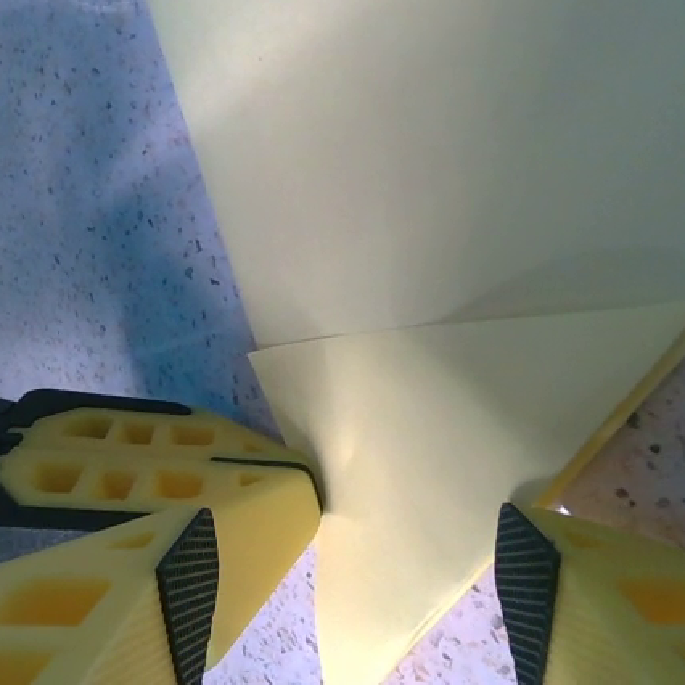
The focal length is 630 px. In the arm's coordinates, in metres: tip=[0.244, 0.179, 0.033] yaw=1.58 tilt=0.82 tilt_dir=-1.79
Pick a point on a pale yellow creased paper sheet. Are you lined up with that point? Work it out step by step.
Pale yellow creased paper sheet: pixel (444, 106)
Going straight down, the gripper lands at: (461, 474)
Offset right in the picture ≈ -0.005 m
Offset up in the picture ≈ 0.062 m
Picture right, in the arm's axes = (cos(yaw), sin(yaw)) = (cos(1.58), sin(1.58)) = (-0.009, 1.000)
Picture up, in the arm's axes = (-sin(yaw), cos(yaw)) = (-1.000, -0.009)
Move = offset right * picture right + offset up * picture up = -0.005 * (-0.009, 1.000) + 0.062 * (-1.000, -0.009) = (-0.062, -0.006) m
New position = tip + move = (0.244, 0.179) + (-0.062, -0.006) = (0.182, 0.173) m
Length of the move = sqrt((-0.062)^2 + (-0.006)^2) = 0.062 m
Lined up (within 0.02 m)? 0.062 >= 0.02, so no
